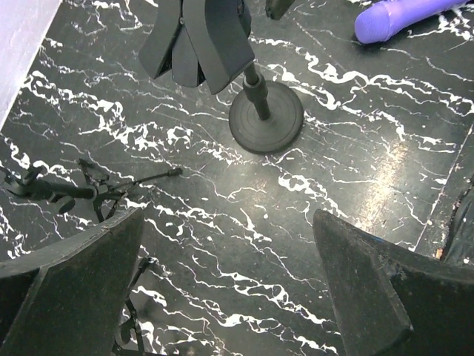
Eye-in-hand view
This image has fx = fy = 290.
Fingertips to the small tripod at [32, 188], what's the distance? Reply in plain English.
Answer: The gap between the jaw tips and the small tripod at [32, 188] is about 239 mm.
I need to know whether the round-based stand at [261, 136] is less than 400 mm from the hand's fingertips. True or false?
Answer: True.
